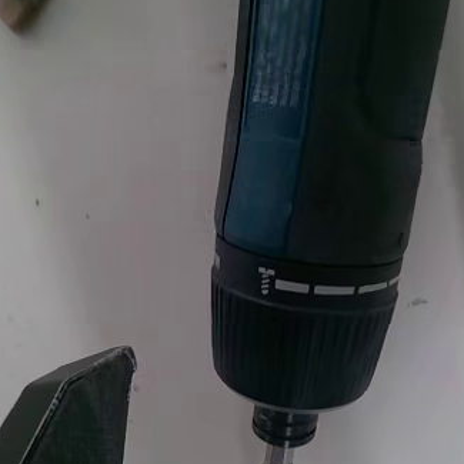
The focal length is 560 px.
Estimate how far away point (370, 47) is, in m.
0.095
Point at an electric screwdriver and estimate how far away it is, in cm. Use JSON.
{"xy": [333, 174], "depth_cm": 10.1}
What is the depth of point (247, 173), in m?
0.107
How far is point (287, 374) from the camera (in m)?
0.114
